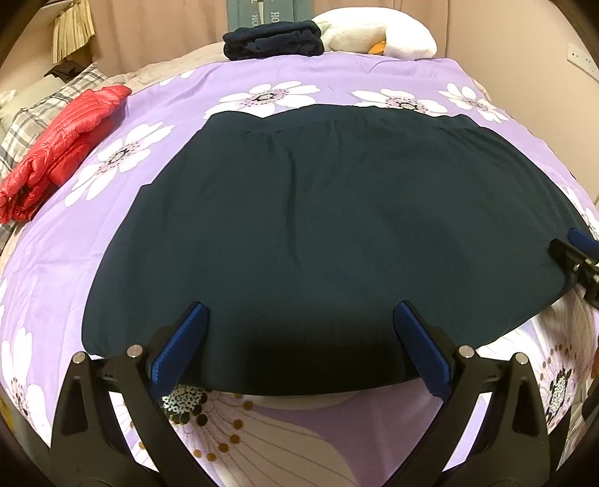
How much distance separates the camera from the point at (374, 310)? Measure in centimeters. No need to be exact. It's roughly 11 centimeters from the lens.
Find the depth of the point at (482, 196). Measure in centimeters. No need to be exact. It's 16 centimeters away.
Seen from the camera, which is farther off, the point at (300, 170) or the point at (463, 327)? Probably the point at (300, 170).
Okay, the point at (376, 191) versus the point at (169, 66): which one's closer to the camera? The point at (376, 191) is closer.
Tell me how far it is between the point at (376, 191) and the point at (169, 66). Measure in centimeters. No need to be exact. I get 122 centimeters.
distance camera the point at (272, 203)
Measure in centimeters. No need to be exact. The point at (272, 203) sits about 17 centimeters away.
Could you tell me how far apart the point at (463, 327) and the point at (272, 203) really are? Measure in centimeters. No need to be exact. roughly 15 centimeters
